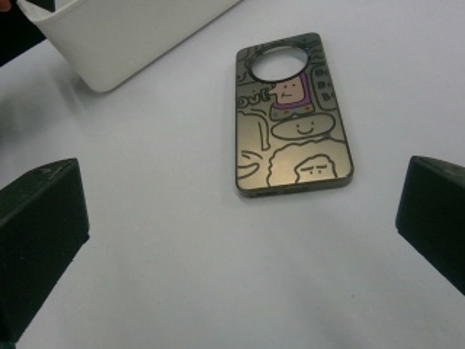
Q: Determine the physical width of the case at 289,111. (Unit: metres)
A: about 0.077 m
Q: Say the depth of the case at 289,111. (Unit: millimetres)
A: about 242 mm
